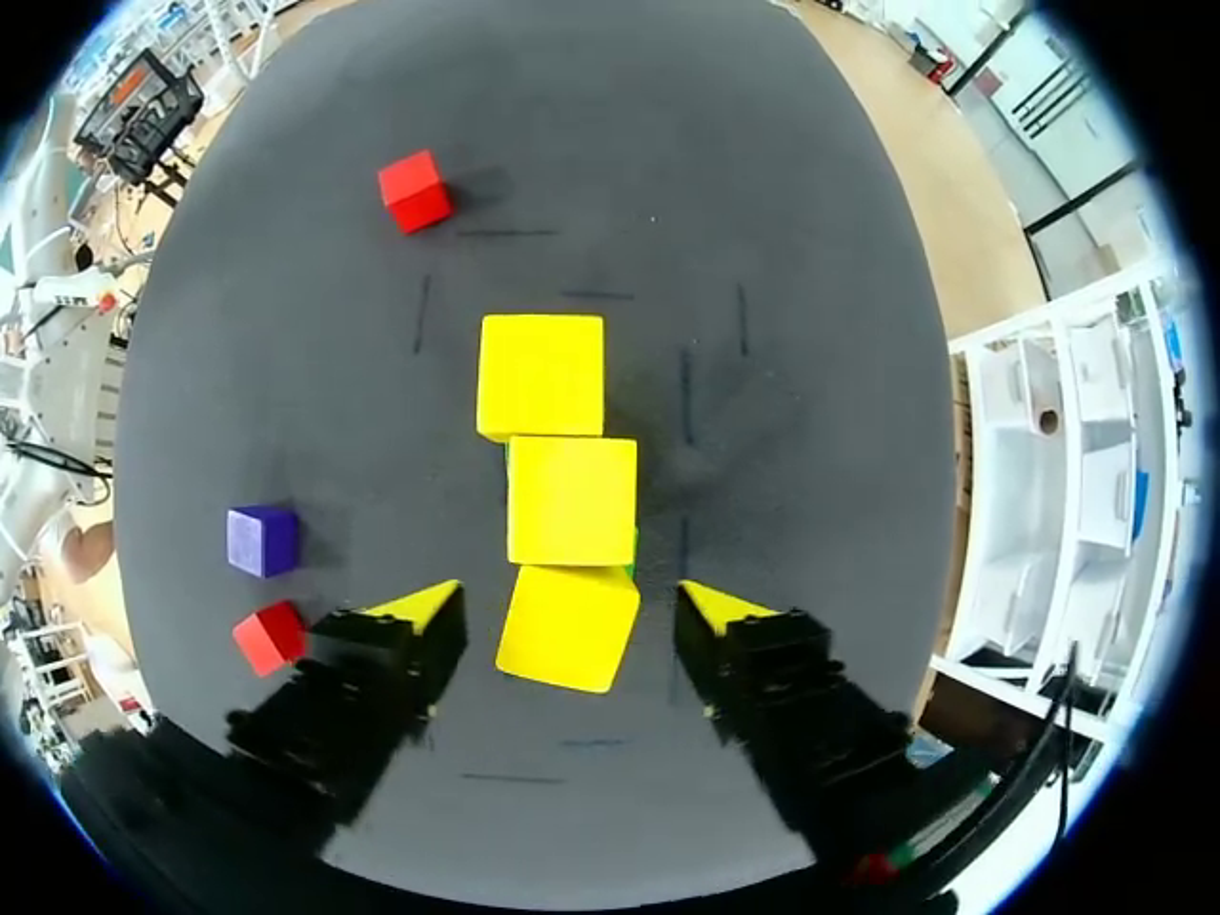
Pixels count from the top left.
If the small yellow cube at [569, 485] were picked up and set down right beside the purple cube at [264, 542], would it have moved mostly toward the camera or away from the camera? away from the camera
If you stood in front of the camera looking at it, would the purple cube at [264, 542] be on your right? yes
Counting the purple cube at [264, 542] and the small yellow cube at [569, 485], how many lie further right in the image than the small yellow cube at [569, 485]: one or none? none
